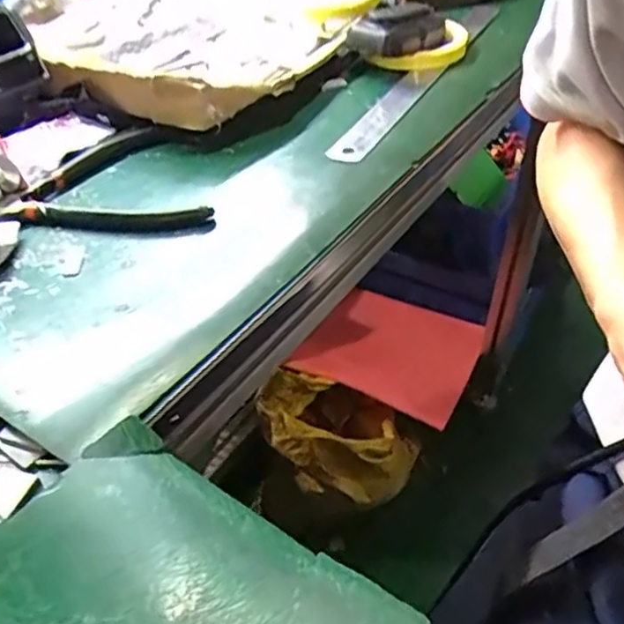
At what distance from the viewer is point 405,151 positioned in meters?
0.423

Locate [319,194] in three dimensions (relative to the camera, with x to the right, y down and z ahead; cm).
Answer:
(0.5, -7.3, 39.5)

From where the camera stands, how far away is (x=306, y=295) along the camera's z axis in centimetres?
35.6

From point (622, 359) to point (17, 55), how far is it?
1.288 feet

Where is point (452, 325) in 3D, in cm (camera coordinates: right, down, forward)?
(25.9, 2.5, 116.6)

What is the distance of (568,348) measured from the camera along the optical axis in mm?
1215

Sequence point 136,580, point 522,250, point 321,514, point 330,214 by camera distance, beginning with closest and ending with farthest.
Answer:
point 136,580, point 330,214, point 522,250, point 321,514

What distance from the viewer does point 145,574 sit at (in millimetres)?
219

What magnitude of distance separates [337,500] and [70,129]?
79.0cm

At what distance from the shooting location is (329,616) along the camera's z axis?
21.4cm

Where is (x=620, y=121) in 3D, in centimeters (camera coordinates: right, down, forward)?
(16.9, -10.5, 34.8)

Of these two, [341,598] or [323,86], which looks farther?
[323,86]

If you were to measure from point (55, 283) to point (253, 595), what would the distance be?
20.2 centimetres

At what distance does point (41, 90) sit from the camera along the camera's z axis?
17.25 inches

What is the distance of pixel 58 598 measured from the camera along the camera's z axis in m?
0.214

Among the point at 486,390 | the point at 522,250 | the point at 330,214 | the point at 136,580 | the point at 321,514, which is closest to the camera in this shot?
the point at 136,580

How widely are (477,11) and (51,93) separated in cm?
39.2

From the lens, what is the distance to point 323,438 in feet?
3.015

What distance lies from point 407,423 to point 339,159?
0.777 meters

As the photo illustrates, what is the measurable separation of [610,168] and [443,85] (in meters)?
0.184

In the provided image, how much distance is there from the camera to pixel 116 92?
43.2 centimetres

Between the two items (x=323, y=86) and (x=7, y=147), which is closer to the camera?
(x=7, y=147)

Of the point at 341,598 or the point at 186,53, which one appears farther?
the point at 186,53
